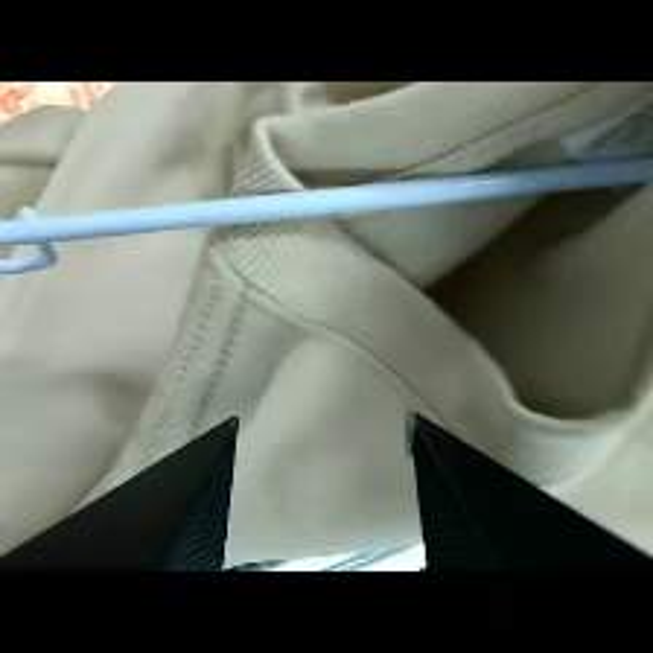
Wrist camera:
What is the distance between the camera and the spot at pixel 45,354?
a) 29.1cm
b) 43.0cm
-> a
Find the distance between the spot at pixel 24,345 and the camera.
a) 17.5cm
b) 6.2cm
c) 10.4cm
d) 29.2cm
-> d
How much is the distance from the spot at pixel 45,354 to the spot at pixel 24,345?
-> 1.0cm.
